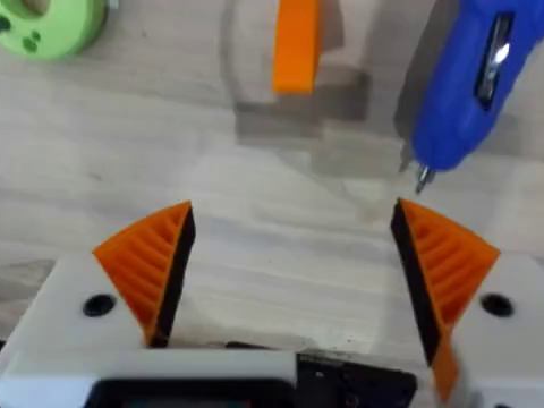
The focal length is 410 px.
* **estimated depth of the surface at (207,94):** 29.9 cm.
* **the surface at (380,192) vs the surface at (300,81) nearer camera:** The surface at (300,81).
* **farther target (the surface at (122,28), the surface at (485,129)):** The surface at (122,28).
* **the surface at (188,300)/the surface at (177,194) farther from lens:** The surface at (188,300).
